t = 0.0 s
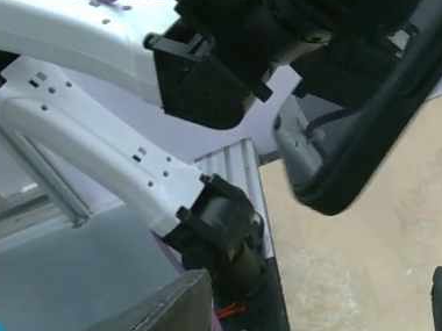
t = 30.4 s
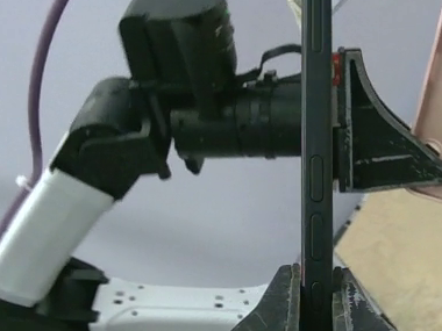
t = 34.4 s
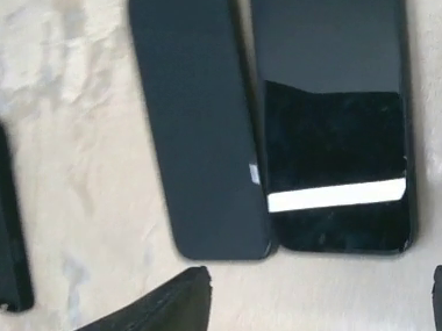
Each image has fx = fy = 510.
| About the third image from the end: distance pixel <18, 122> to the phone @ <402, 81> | 416 mm. |
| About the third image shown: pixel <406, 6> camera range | 195 mm. |
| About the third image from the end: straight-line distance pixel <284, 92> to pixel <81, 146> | 368 mm. |
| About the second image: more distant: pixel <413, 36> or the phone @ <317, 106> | Pixel <413, 36>. |
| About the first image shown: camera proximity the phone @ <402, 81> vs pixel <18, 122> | The phone @ <402, 81>. |
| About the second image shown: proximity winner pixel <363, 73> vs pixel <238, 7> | Pixel <363, 73>. |
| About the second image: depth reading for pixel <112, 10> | 761 mm. |
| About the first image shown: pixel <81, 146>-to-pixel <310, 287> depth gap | 74 mm. |
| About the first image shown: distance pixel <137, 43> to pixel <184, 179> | 186 mm. |
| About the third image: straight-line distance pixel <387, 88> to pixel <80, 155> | 219 mm. |
